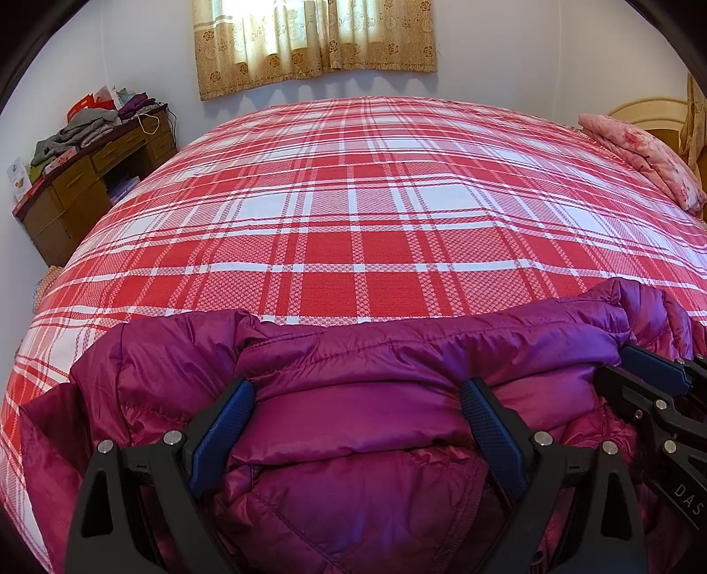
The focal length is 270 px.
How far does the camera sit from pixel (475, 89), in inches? about 48.6 inches
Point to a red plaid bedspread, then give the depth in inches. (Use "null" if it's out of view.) (336, 212), 8.0 inches
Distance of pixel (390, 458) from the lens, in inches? about 3.2 inches
